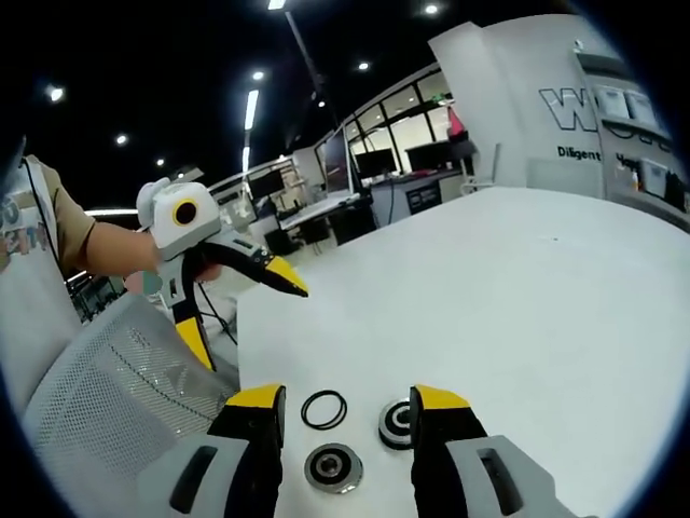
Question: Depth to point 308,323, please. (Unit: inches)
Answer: That's 13.0 in.

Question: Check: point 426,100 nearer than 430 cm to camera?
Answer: yes

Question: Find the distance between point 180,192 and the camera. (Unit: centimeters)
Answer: 16.7 cm, roughly.

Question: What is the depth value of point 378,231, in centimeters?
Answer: Close to 64.3 cm.

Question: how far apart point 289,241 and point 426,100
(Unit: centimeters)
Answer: 270.1 cm

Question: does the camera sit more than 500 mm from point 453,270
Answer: no

